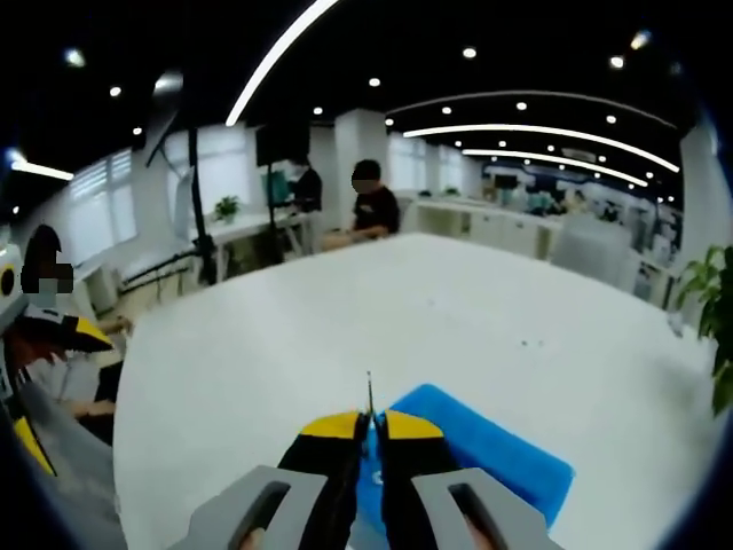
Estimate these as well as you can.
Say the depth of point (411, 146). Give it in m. Its depth is about 4.60 m.
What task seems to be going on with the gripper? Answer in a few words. Handling a thin, pointed object
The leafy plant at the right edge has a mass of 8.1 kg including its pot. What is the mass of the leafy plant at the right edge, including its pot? The plant and its pot have a mass of 8.1 kg.
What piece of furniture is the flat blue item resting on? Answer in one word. Table
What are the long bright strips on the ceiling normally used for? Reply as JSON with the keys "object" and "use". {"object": "ceiling strip lights", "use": "lighting the room"}
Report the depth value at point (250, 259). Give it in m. Somewhere near 2.58 m.
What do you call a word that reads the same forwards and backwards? A palindrome
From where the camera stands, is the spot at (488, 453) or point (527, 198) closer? The spot at (488, 453) is in front.
